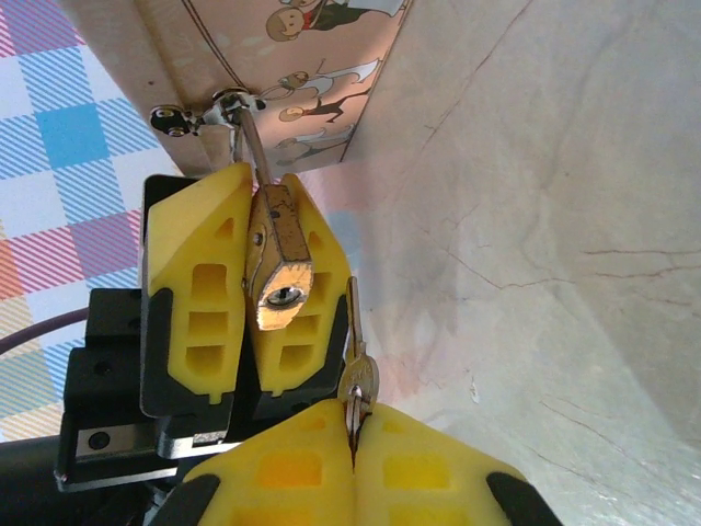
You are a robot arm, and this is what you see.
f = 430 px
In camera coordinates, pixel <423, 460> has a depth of 71 mm.
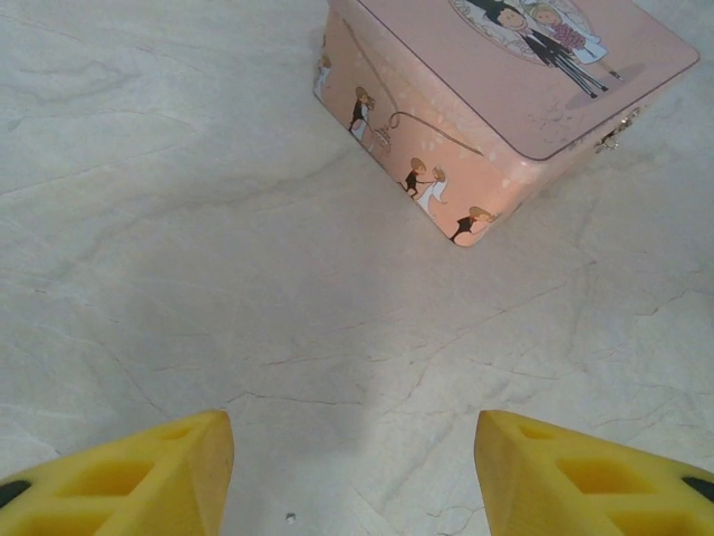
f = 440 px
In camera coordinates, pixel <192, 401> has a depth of 210 mm.
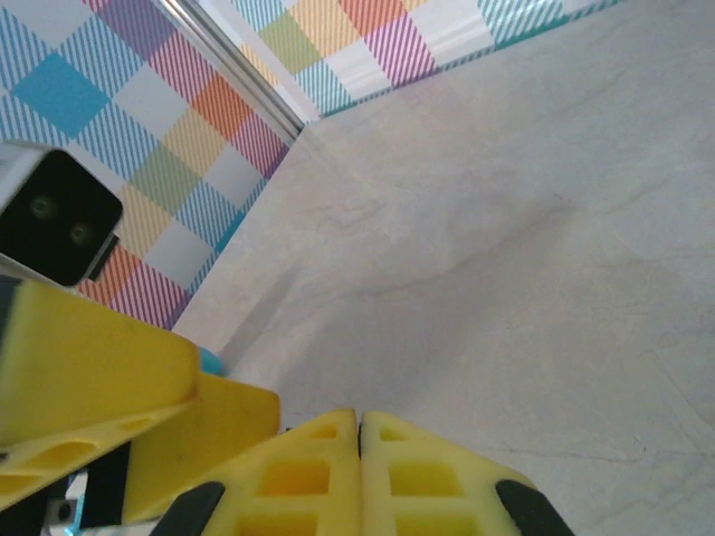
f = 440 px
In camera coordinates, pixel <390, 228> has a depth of 448 mm.
